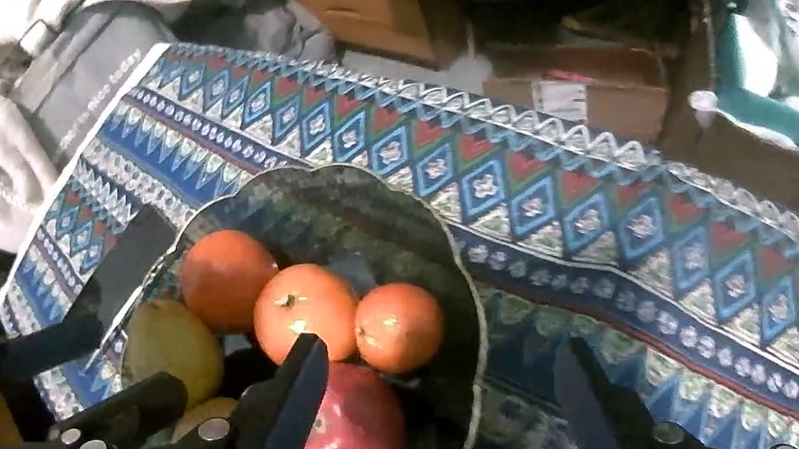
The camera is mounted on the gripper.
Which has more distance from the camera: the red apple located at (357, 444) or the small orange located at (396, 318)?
small orange

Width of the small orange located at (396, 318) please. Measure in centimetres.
4.5

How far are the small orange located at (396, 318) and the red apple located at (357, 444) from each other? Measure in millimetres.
66

